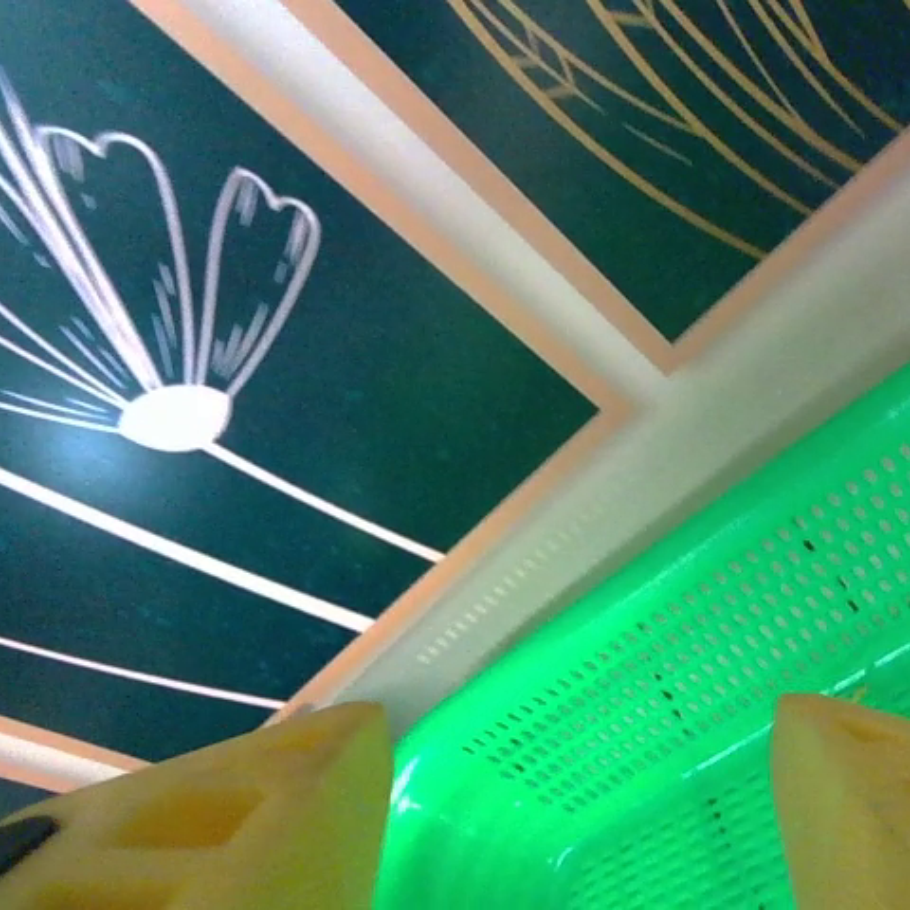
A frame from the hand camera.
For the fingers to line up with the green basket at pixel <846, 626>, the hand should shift 11 cm to the right.
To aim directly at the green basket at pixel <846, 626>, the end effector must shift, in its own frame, down.
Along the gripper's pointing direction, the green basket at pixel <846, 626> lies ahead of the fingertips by 16 cm.
